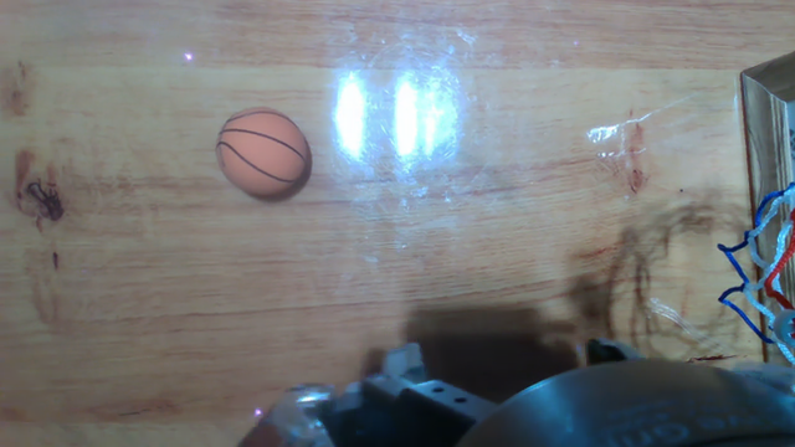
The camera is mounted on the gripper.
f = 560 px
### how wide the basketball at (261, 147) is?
In reality, the basketball at (261, 147) is 6.1 cm wide.

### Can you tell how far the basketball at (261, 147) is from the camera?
The distance from the camera to the basketball at (261, 147) is 37.1 cm.

